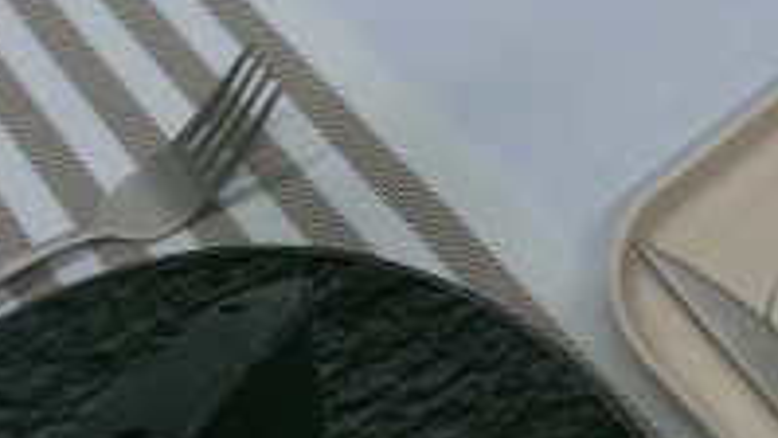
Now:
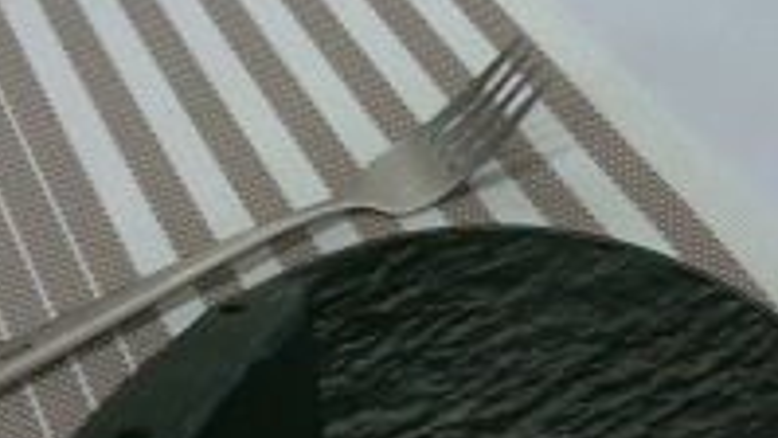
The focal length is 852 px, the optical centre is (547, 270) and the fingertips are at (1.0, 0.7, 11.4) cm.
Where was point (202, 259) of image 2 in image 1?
out of view
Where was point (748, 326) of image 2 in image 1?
[482, 329]
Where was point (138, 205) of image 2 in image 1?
out of view
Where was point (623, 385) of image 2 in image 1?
[366, 401]
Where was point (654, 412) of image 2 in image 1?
[396, 427]
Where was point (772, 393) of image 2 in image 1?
[509, 396]
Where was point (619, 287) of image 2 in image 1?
[355, 300]
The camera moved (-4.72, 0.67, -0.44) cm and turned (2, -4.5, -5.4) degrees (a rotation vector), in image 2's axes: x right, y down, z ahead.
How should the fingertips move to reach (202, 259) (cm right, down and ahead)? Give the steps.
Same point in image 1: out of view, so can't triangulate
Depth ≈ 23.2 cm
Right of the camera = (x − centre x) × depth / focal length = (202 − 547) × 23.2 / 852 = -9.4 cm
Down from the camera = (y − centre y) × depth / focal length = (259 − 270) × 23.2 / 852 = -0.3 cm
From the fingertips = (right, down, depth) − fingertips = (-9.4, -0.3, 23.2) − (1.0, 0.7, 11.4) = (-10.4, -1.0, 11.8) cm
Between the fingers? no
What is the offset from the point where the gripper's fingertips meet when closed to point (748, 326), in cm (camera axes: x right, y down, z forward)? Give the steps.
Same point in image 1: (482, 329)
Lens distortion: small
Corrected for the turn = (482, 329) rotated by (-2, 4.5, 5.4) degrees = (542, 355)
Shift in x = 542 − 748 = -206 px
Pixels from centre = 542 − 547 = -5 px
Depth = (focal length × move right − pixels from centre × move ahead) / shift = (852 × (-4.72) − (-5) × (-0.44)) / (-206) = (-4021.44 − 2.2) / (-206) = -4023.64 / (-206) = 19.5 cm
Right of the camera = (x − centre x) × depth / focal length = (748 − 547) × 19.5 / 852 = 4.6 cm
Down from the camera = (y − centre y) × depth / focal length = (326 − 270) × 19.5 / 852 = 1.3 cm
From the fingertips = (right, down, depth) − fingertips = (4.6, 1.3, 19.5) − (1.0, 0.7, 11.4) = (3.6, 0.6, 8.1) cm
Between the fingers? no
